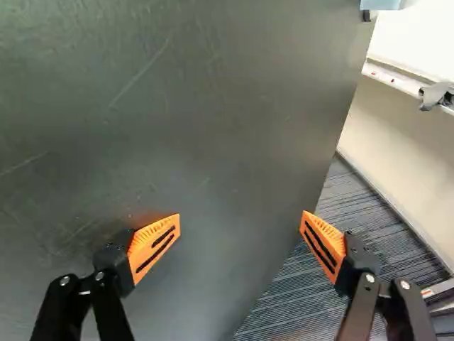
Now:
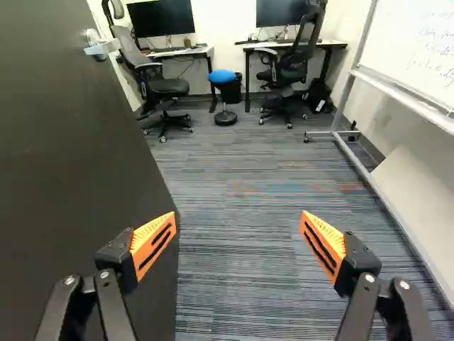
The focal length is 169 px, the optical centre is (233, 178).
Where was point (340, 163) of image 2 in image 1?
hidden
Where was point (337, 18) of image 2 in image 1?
out of view
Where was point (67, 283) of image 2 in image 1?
on the gripper
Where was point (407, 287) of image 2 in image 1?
on the gripper
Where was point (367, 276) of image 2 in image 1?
on the gripper
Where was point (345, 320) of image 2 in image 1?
on the gripper
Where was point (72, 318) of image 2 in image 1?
on the gripper
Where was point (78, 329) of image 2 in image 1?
on the gripper
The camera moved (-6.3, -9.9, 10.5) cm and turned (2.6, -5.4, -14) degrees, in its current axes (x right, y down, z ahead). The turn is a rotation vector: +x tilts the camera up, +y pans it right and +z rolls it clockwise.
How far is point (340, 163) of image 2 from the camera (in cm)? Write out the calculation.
Match in image 1: hidden, so can't triangulate
Depth: about 156.3 cm
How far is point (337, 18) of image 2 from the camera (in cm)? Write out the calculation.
Match in image 1: out of view, so can't triangulate
Depth: about 215.6 cm
